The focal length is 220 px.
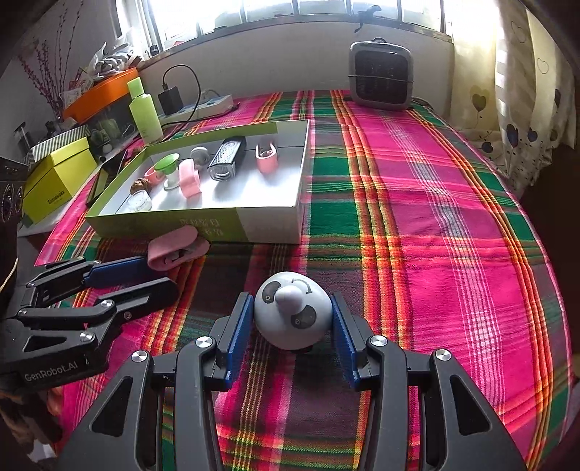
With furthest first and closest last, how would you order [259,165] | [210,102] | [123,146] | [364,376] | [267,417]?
[123,146]
[210,102]
[259,165]
[267,417]
[364,376]

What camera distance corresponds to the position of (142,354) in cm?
6.4

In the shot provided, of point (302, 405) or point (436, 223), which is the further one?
point (436, 223)

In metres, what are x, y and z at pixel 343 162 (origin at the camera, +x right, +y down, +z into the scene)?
(0.057, -0.084, 0.217)

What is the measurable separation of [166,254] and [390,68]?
0.42 metres

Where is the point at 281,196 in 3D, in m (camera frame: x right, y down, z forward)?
(-0.006, -0.040, 0.191)

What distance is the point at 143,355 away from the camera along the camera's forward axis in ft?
0.21

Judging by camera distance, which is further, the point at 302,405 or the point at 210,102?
the point at 210,102

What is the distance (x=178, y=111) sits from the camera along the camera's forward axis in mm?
430

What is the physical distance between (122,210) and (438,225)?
340 mm

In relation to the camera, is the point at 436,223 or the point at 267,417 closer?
the point at 267,417

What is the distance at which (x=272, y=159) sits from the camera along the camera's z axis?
0.21 meters

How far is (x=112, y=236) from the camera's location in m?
0.19

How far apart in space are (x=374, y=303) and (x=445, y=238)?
0.276 ft

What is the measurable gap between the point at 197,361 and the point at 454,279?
157 millimetres

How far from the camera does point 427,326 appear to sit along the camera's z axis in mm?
106

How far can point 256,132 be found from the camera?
0.780 ft

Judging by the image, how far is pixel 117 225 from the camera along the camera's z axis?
6.75 inches

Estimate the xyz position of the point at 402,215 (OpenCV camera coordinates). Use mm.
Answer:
(92, -22, 162)

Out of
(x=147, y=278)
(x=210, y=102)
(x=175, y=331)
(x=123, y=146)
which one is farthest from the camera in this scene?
(x=123, y=146)

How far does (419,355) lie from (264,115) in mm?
407

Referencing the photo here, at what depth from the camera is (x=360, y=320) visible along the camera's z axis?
0.09 m

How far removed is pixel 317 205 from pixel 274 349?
0.12m
